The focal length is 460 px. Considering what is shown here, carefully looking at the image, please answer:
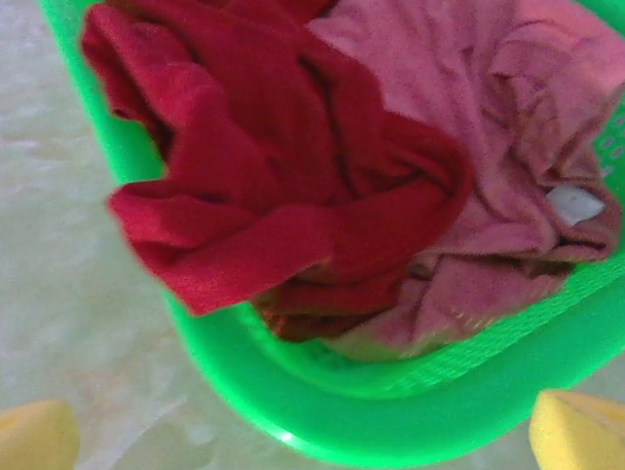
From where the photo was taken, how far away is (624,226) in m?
0.25

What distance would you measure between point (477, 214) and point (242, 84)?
0.465ft

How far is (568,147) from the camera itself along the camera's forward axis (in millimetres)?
241

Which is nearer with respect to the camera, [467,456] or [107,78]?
[107,78]

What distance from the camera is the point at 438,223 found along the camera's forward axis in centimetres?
22.5

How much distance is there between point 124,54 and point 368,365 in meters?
0.17

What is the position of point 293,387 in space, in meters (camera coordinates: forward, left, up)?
(0.135, 0.006, -0.045)

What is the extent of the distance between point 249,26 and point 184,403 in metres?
0.18

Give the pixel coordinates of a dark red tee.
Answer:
[268,155]

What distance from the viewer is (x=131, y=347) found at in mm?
226

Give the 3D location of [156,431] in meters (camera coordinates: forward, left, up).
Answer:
(0.207, 0.072, -0.090)

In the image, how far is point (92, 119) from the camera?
175 mm

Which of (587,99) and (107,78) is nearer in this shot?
(107,78)

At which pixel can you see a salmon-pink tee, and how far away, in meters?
(504,108), 0.258 meters

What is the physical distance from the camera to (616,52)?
222 millimetres

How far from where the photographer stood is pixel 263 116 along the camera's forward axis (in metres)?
0.20

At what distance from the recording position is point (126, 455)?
201mm

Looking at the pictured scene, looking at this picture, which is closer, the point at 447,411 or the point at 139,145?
the point at 447,411

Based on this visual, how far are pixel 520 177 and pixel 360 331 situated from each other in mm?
128
